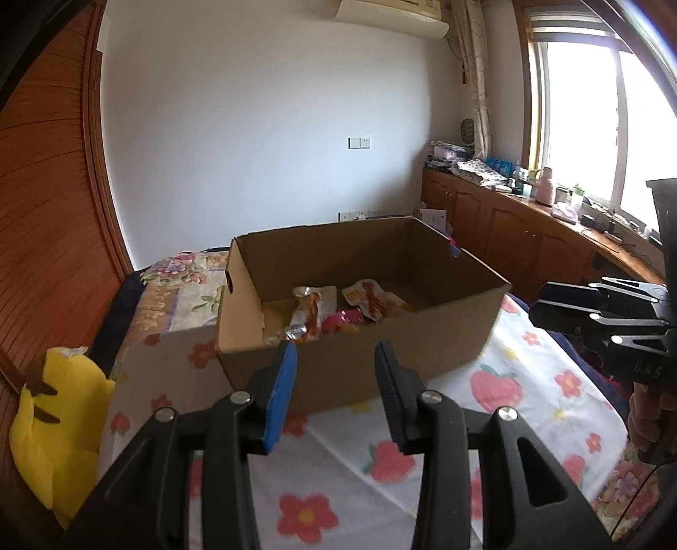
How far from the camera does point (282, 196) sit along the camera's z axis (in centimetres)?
184.9

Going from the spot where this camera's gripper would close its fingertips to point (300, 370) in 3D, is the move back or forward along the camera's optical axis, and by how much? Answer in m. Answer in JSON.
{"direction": "forward", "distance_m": 0.079}

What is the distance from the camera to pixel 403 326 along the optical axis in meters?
0.215

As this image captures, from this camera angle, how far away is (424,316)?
0.217m

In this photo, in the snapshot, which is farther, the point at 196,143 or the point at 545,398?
the point at 196,143

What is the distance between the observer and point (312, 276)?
1.422 feet

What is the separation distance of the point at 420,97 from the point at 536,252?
150.6 cm

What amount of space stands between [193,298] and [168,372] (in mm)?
618

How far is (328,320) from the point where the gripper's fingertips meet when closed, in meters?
0.223

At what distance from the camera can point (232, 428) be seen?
0.063 meters

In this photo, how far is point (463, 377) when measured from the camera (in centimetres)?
29.0

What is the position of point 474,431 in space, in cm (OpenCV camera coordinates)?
(4.2, 4.5, 6.1)

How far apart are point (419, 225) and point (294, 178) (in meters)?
1.598

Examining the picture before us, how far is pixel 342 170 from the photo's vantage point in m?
1.861

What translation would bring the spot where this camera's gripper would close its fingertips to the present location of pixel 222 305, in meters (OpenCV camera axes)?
(-0.107, -0.012, 0.098)

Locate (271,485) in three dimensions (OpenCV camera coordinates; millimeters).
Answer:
(-62, 194, 185)

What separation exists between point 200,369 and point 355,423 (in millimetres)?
216

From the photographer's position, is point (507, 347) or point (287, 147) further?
point (287, 147)

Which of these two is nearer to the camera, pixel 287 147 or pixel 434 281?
pixel 434 281

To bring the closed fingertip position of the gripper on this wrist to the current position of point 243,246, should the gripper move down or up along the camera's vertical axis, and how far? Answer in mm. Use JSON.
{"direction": "up", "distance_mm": 87}

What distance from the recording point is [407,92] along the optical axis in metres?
1.614

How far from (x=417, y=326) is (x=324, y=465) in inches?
6.40

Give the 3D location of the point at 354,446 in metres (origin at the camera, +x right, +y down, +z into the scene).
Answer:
(0.019, 0.167, 0.224)

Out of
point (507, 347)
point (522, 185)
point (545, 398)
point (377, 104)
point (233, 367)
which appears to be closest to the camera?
point (233, 367)

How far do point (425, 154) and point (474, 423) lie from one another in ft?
7.580

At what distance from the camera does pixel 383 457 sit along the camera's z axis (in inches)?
8.33

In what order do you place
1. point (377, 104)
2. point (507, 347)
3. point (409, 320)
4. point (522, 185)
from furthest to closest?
point (377, 104), point (522, 185), point (507, 347), point (409, 320)
